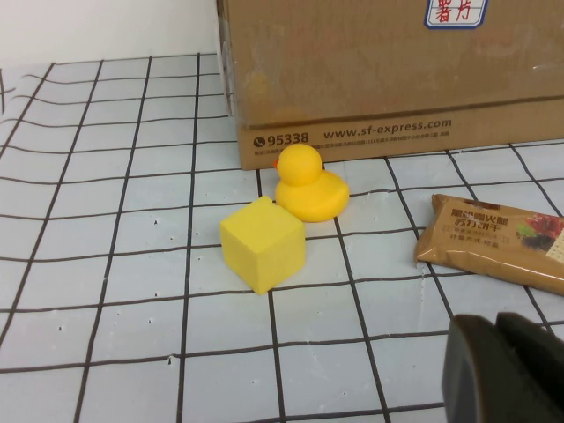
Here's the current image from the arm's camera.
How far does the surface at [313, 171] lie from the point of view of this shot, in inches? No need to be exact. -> around 14 inches
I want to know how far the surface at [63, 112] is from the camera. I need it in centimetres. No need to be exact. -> around 47 centimetres
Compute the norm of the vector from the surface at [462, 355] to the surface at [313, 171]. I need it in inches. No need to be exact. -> around 10 inches
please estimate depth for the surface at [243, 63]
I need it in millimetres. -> around 334 millimetres
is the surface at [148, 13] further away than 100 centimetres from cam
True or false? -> false
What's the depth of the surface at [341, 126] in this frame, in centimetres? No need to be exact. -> around 38 centimetres
